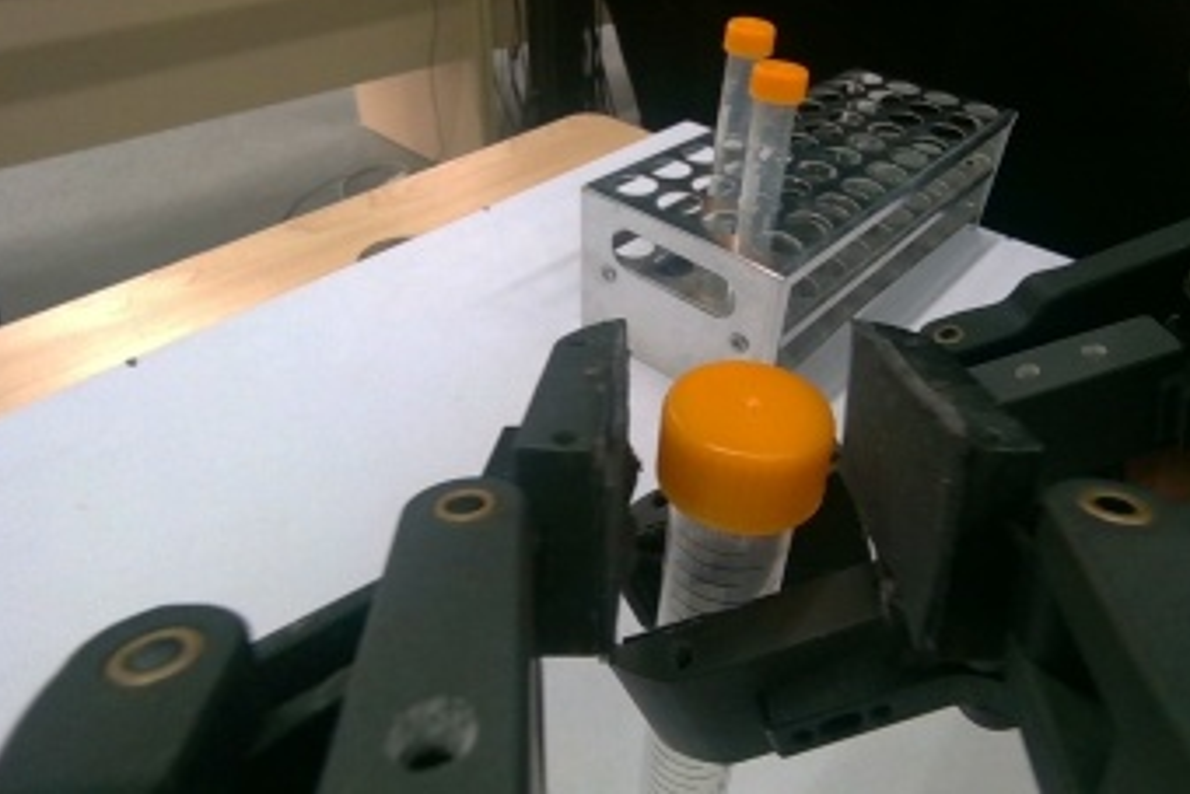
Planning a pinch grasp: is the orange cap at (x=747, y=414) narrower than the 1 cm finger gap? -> No.
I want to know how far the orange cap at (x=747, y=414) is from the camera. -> About 9.6 cm.
